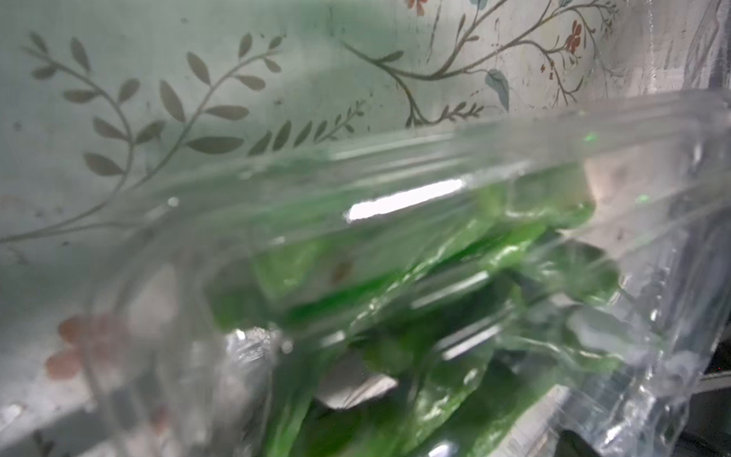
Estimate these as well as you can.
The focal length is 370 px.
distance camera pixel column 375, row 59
about 12.1 cm
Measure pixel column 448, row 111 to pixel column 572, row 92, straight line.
about 11.5 cm
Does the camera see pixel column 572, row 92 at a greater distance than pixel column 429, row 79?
yes
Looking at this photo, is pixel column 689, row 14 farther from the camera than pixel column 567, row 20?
yes
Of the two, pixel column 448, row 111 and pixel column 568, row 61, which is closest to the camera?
pixel column 448, row 111
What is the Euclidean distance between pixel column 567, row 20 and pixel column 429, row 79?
about 11.0 cm
